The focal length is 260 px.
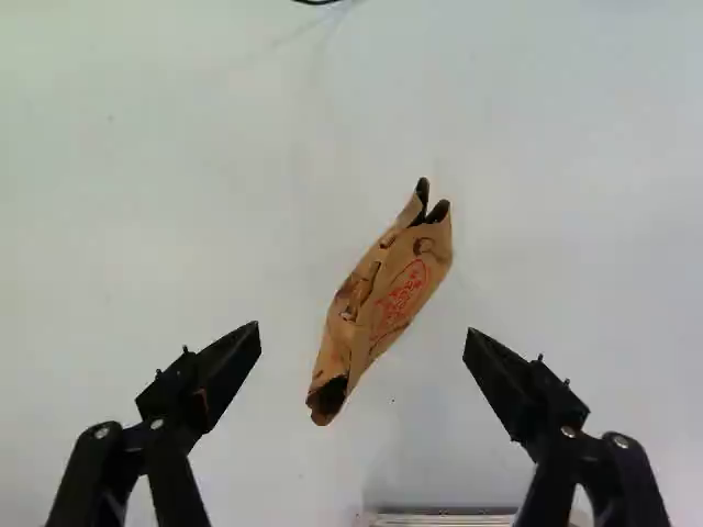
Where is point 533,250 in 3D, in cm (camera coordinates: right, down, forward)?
(43.4, -6.1, 65.7)

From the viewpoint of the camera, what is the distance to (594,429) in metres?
0.65

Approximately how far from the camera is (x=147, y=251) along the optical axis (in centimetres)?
75.1

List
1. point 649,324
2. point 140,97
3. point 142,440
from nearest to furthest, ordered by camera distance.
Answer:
point 142,440 < point 649,324 < point 140,97

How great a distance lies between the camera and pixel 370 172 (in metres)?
0.69

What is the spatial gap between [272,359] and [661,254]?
3.390ft

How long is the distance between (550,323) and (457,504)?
53.1cm

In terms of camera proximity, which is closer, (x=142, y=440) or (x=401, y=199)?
(x=142, y=440)

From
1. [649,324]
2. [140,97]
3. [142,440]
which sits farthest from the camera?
[140,97]

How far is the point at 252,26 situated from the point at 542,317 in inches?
43.99

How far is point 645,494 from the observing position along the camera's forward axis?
0.264 ft

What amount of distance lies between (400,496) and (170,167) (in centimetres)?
111.3

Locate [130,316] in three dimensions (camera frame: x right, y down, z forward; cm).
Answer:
(-67.6, 12.2, 75.7)

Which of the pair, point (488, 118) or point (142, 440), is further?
point (488, 118)

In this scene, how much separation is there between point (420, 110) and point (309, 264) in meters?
0.50

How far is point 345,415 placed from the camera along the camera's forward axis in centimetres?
70.0

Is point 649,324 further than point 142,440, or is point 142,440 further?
point 649,324

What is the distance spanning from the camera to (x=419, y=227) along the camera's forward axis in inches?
15.08

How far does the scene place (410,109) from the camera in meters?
0.69

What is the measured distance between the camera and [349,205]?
0.70 m

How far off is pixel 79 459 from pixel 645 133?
42.24 inches

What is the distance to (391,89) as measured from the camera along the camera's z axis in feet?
2.27

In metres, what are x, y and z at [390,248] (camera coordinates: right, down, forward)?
(0.042, -0.038, 0.374)
